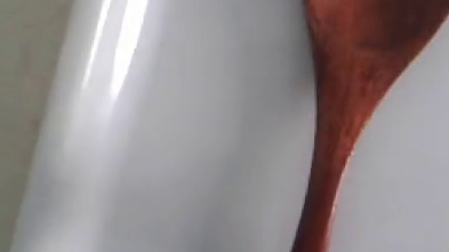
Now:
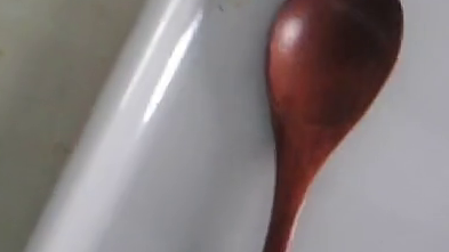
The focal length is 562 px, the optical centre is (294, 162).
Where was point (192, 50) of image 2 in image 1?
out of view
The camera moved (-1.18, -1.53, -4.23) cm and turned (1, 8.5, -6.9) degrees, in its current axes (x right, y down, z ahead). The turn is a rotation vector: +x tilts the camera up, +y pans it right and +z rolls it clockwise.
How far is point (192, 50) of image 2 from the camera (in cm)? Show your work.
In image 1: out of view, so can't triangulate
Estimated depth ≈ 18.6 cm
